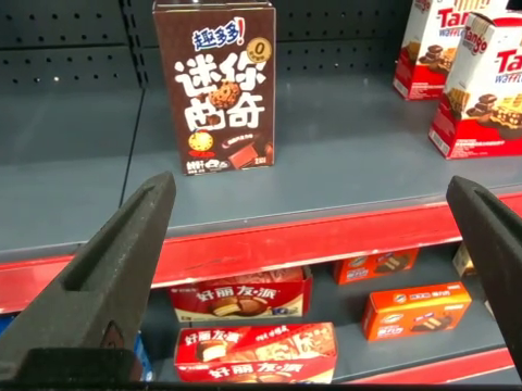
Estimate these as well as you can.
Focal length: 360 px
1. What is the longest dimension of the orange box seen at (412, 311)? Roughly is fine.
~0.15 m
2. What's the depth to the orange box seen at (412, 311)? Roughly is fine.
~0.52 m
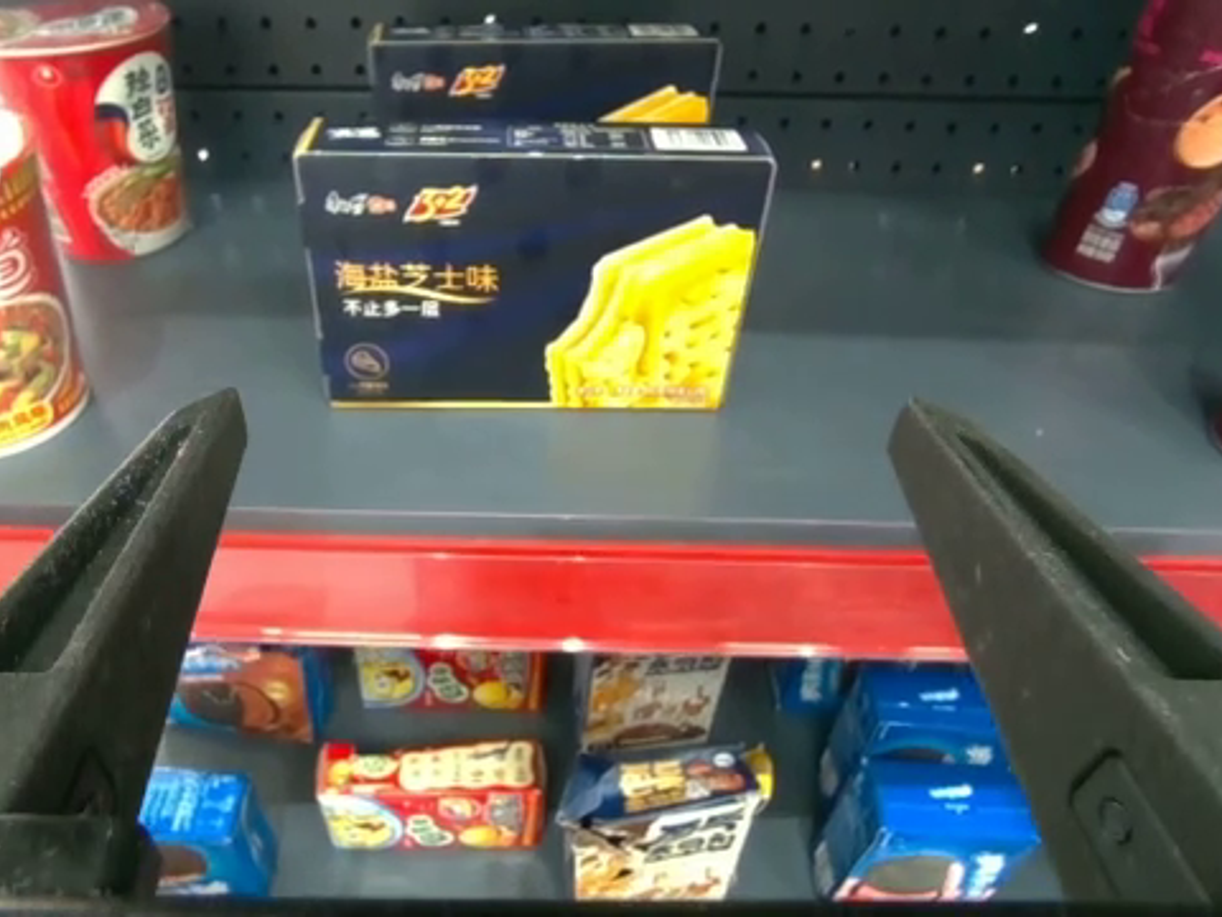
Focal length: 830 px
3. What is the longest dimension of the blue cracker box seen at (533, 250)? Roughly is fine.
~0.16 m
4. What's the depth to the red shelf lip? Roughly is fine.
~0.29 m
